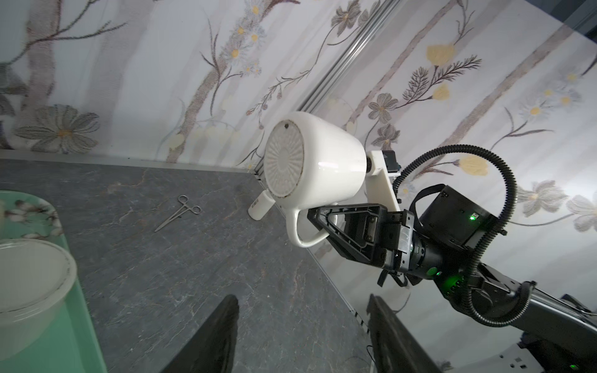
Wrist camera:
What forward distance along the approach axis separates the fingertips from the green tray @ 65,351 in millimetres? Answer in a sentence.
Along where the gripper points, the separation between its tips and the green tray @ 65,351 is 74 mm.
In the robot's wrist image, does the tool tip move up or down to aim at the green tray @ 65,351? Answer in a sentence.
For the fingers to point right at the green tray @ 65,351, the wrist-cam view says move down.
Sideways, where's the green tray @ 65,351 compared to the fingertips in millimetres? Answer in a sentence.
Laterally, the green tray @ 65,351 lies away from the gripper tips by 271 mm to the left.
